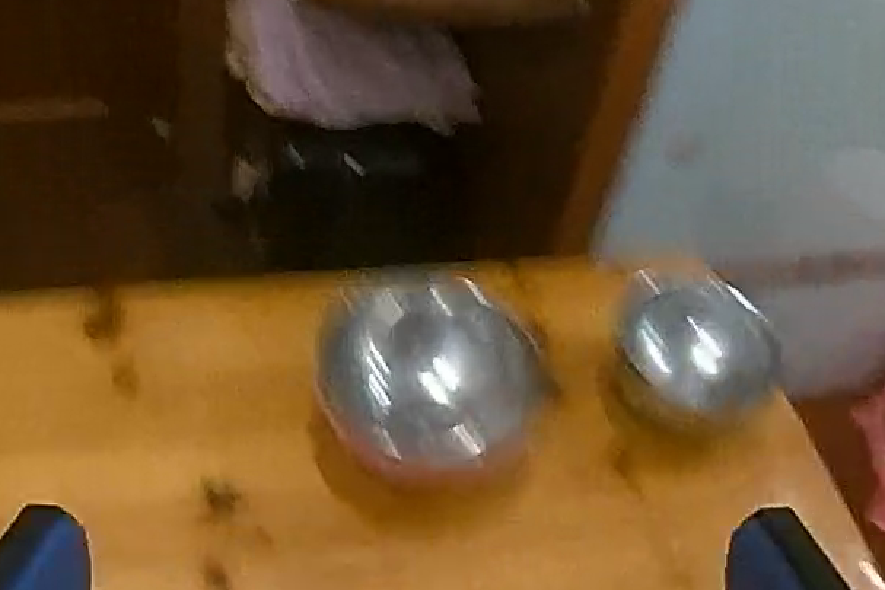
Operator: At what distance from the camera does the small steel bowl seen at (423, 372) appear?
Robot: I'd estimate 495mm.
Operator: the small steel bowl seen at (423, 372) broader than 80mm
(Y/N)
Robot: Y.
